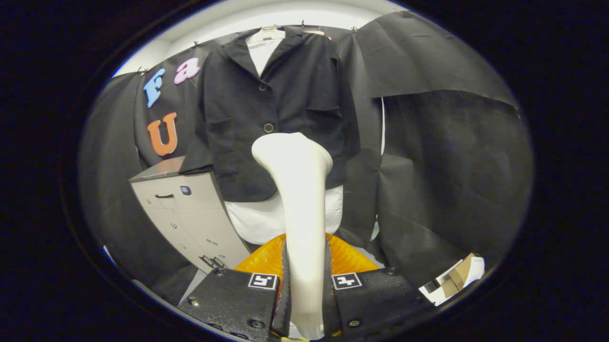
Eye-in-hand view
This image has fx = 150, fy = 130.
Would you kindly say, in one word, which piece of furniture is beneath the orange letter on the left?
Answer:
Cabinet
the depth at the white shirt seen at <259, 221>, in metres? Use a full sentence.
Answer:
The distance from the camera to the white shirt seen at <259, 221> comes out to 0.420 m.
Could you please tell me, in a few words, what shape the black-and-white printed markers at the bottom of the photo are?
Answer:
Roughly square
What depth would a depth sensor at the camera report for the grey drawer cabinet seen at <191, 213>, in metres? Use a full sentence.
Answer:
The grey drawer cabinet seen at <191, 213> has a depth from the camera of 0.422 m.
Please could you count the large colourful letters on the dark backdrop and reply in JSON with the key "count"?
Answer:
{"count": 3}
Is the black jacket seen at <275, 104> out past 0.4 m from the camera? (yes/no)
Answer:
no
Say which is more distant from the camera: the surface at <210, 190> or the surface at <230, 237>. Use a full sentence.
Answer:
Checking the surface at <210, 190> against the surface at <230, 237>, the farther from the camera turns out to be the surface at <230, 237>.
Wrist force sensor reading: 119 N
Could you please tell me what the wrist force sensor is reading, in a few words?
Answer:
119 N
